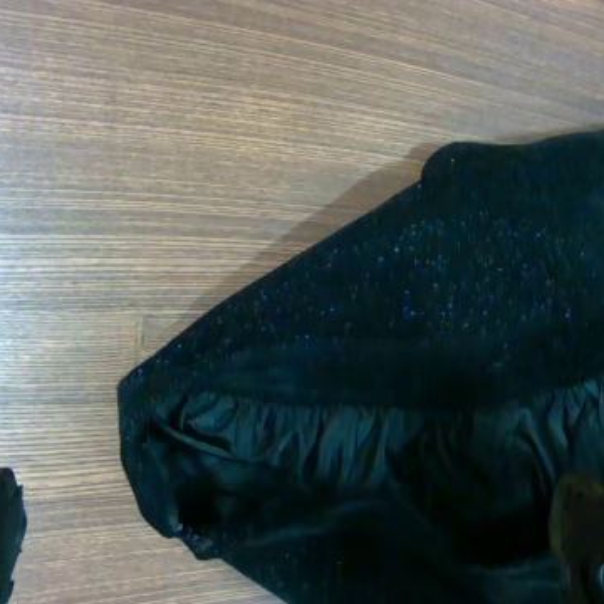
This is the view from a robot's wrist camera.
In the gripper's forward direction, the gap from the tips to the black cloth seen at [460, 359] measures 8.1 inches.
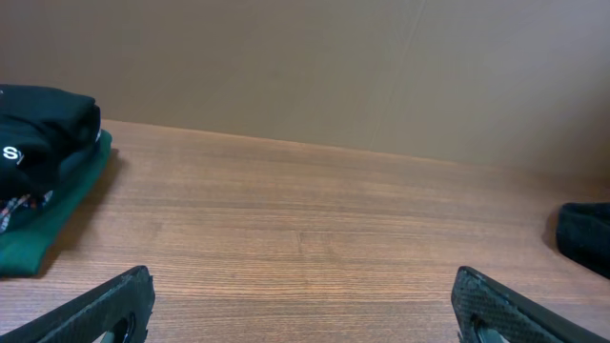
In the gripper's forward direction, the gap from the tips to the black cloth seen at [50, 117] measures 10.1 inches.
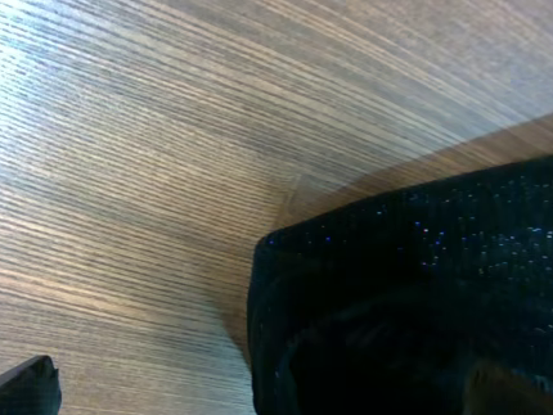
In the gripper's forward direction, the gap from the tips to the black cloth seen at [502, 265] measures 4.4 inches.
